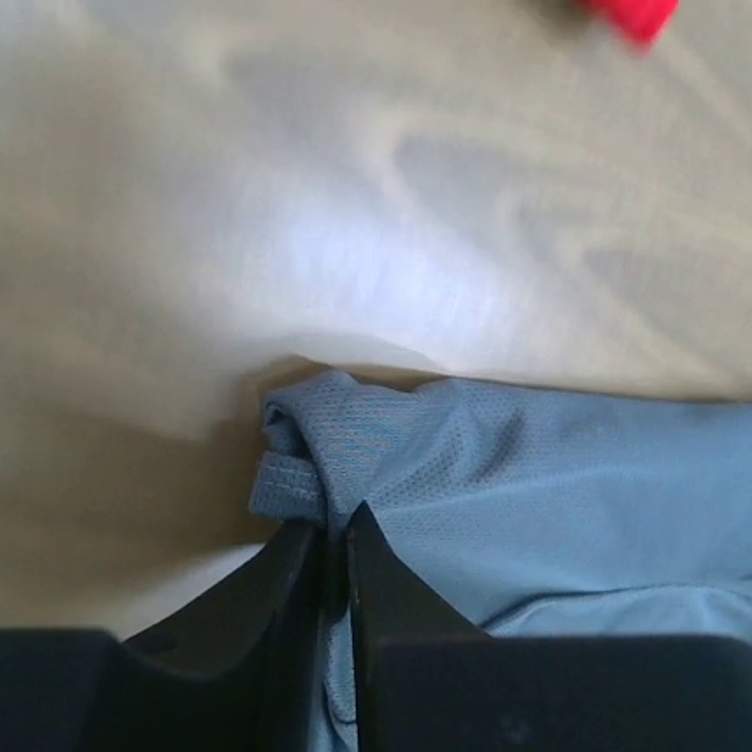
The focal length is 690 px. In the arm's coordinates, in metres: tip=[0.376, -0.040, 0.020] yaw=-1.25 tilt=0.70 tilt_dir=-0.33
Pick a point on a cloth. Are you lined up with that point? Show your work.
Cloth: at (356, 449)
Going straight down, the gripper lands at: (331, 515)
Offset right in the picture ≈ 0.004 m
Offset up in the picture ≈ 0.015 m
Picture right, in the arm's axes = (cos(yaw), sin(yaw)) = (cos(-1.25), sin(-1.25)) = (0.315, -0.949)
Picture up, in the arm's axes = (-sin(yaw), cos(yaw)) = (0.949, 0.315)
Move = offset right × picture right + offset up × picture up = 0.004 × (0.315, -0.949) + 0.015 × (0.949, 0.315) = (0.015, 0.001) m
Goal = tip + move = (0.376, -0.040) + (0.015, 0.001) = (0.391, -0.039) m
Distance to move = √(0.015² + 0.001²) = 0.015 m
Lined up (within 0.02 m)? 0.015 < 0.02, so yes
